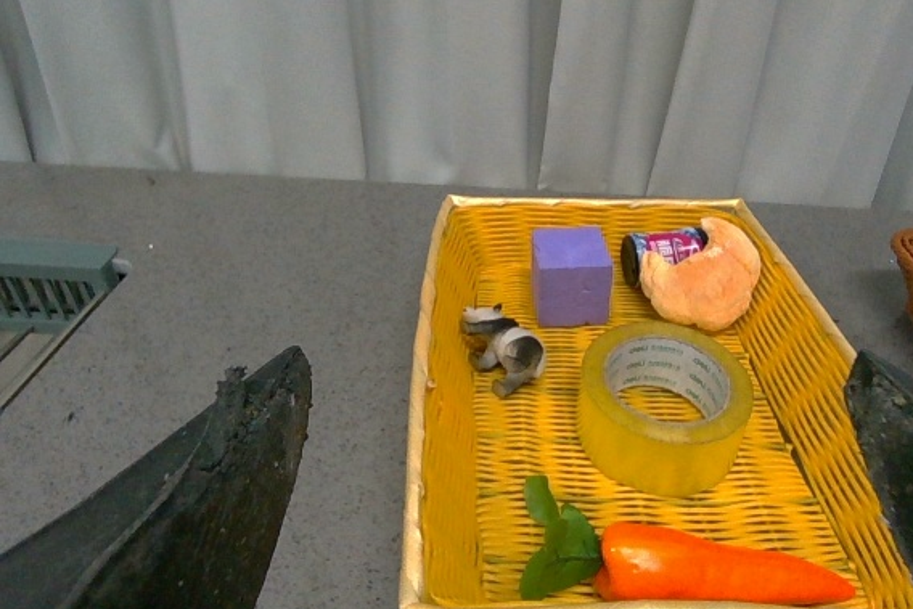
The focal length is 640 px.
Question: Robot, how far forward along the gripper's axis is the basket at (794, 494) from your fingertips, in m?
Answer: 0.191 metres

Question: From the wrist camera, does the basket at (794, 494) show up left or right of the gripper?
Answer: Right

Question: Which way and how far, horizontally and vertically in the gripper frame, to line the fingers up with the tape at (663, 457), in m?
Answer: 0.078 metres to the right, 0.224 metres down

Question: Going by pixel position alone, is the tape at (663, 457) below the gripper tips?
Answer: Yes

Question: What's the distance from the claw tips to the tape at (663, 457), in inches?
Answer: 11.9 inches

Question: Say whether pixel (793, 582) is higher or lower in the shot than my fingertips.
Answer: Lower

